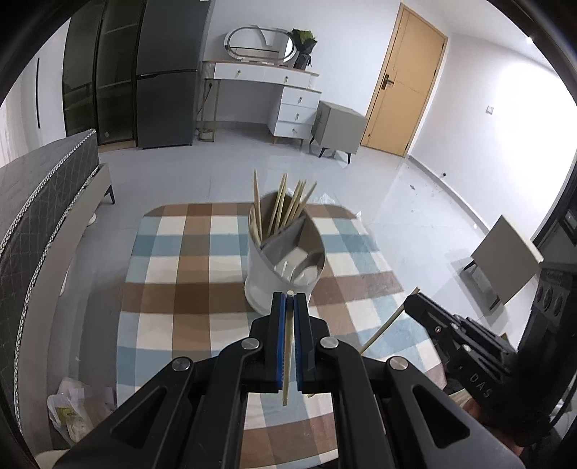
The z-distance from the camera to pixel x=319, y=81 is 70.7 in.
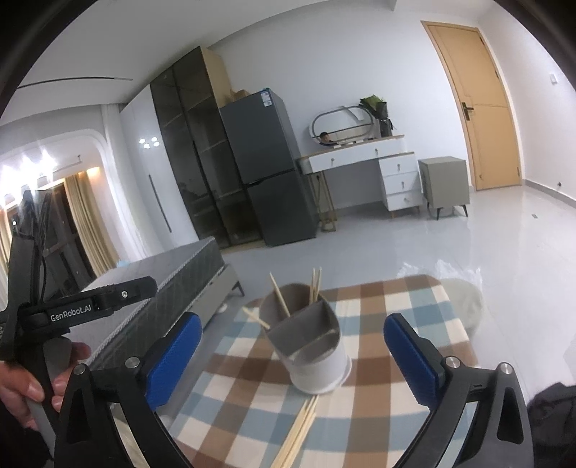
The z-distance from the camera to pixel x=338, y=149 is 64.4 in.
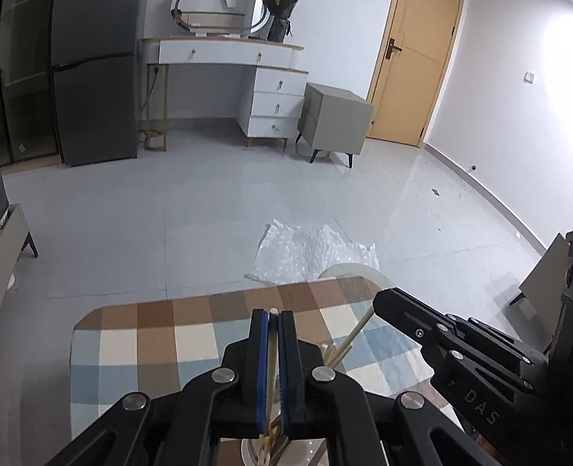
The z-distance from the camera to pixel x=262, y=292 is 19.2 in.
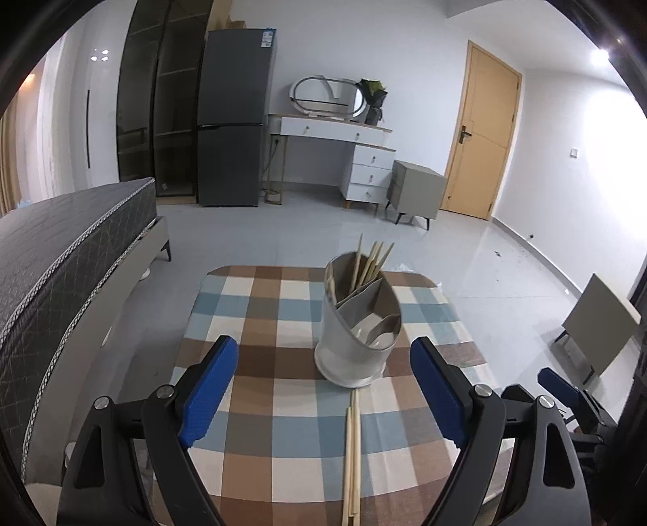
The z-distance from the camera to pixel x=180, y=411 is 2.4 in.
